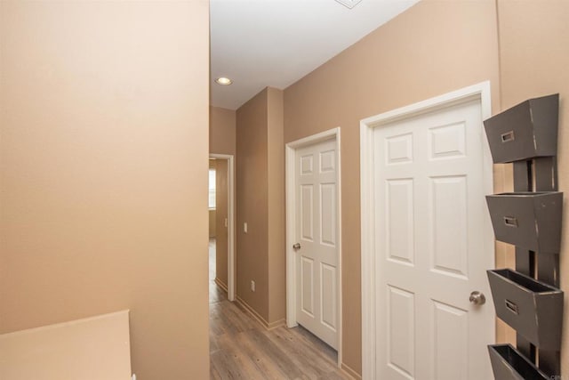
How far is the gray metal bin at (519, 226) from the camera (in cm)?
90.2
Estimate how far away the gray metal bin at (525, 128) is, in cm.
92.3
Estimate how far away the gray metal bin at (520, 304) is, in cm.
89.5
